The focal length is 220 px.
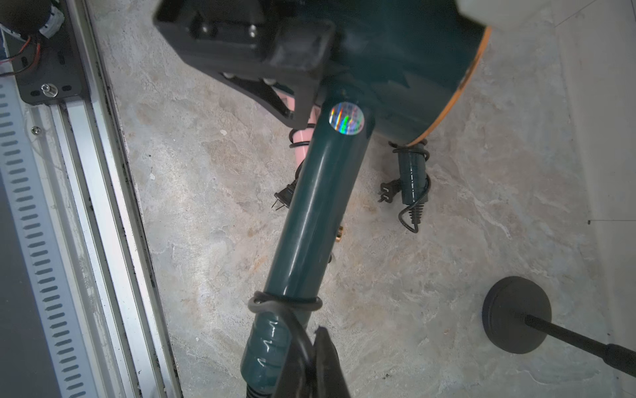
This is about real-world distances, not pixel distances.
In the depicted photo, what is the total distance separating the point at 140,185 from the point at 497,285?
563 millimetres

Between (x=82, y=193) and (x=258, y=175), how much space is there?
9.02 inches

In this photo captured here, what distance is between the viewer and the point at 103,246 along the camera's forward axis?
0.969ft

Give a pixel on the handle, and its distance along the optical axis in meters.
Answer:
(320,206), 0.128 meters

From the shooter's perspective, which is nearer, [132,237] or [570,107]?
[132,237]

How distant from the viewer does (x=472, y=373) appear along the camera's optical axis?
36.4cm

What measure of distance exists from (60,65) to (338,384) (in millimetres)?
448

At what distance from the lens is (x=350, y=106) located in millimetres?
120

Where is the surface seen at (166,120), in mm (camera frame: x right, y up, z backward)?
(-196, 117, -309)

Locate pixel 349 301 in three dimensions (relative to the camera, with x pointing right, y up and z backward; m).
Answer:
(0.062, -0.128, -0.339)

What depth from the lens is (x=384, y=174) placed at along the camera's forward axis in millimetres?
348

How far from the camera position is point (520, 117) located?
15.06 inches

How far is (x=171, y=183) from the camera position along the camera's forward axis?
1.015 ft

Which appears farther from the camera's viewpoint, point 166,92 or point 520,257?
point 520,257

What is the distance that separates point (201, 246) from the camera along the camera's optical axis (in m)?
0.31

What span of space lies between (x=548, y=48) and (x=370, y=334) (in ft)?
1.81

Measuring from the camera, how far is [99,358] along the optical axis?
0.955 ft
